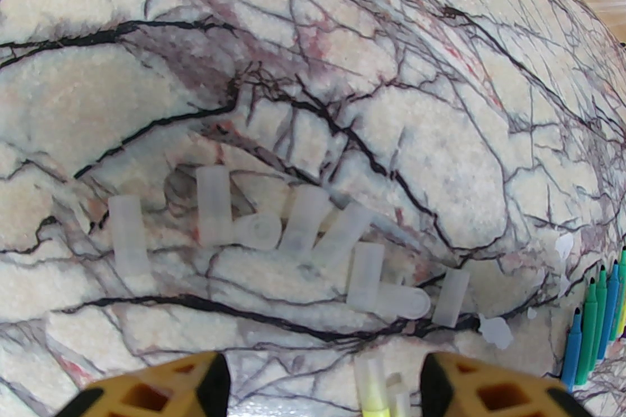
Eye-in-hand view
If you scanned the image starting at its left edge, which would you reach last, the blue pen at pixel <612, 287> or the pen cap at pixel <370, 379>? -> the blue pen
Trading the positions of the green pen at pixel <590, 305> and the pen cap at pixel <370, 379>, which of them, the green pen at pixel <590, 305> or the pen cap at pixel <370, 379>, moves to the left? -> the green pen
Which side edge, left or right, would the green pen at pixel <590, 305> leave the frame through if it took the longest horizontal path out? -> left
